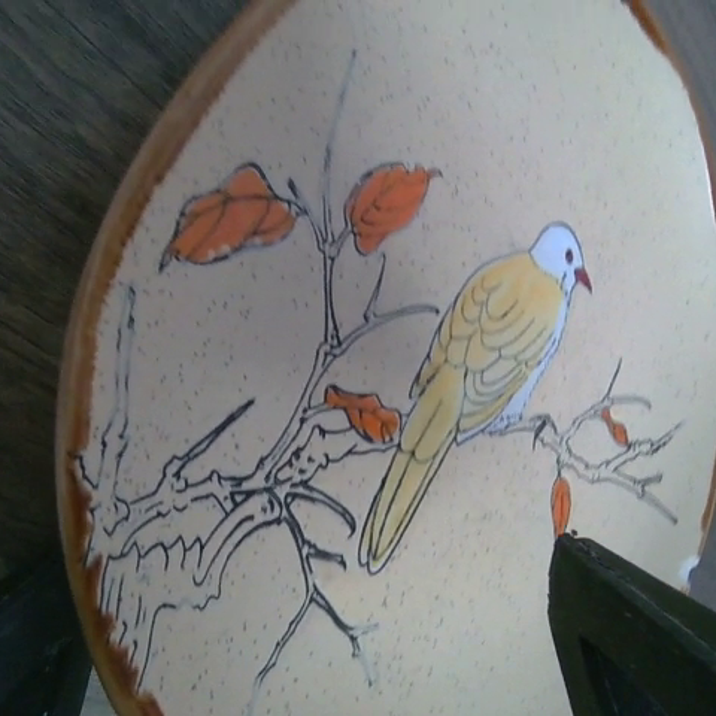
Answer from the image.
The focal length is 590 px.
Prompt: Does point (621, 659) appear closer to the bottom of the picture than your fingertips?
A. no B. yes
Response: B

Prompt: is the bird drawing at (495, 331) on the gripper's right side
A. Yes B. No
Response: A

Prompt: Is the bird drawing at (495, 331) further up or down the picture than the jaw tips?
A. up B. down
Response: A

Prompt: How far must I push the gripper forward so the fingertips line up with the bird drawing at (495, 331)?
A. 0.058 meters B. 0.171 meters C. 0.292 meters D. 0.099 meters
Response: A

